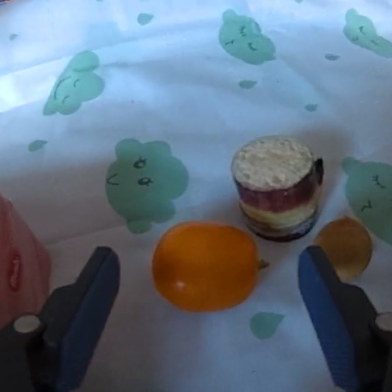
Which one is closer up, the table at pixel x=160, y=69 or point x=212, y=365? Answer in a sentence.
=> When the table at pixel x=160, y=69 and point x=212, y=365 are compared by distance to the camera, the closer is point x=212, y=365.
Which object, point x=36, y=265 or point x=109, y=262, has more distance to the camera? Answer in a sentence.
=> Between point x=36, y=265 and point x=109, y=262, the one lying at greater depth is point x=36, y=265.
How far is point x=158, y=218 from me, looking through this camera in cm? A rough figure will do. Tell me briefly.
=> Along the camera's viewing axis, point x=158, y=218 is 17 cm out.
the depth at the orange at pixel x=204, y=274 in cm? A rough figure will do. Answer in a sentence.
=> The z-distance from the camera to the orange at pixel x=204, y=274 is 12 cm.
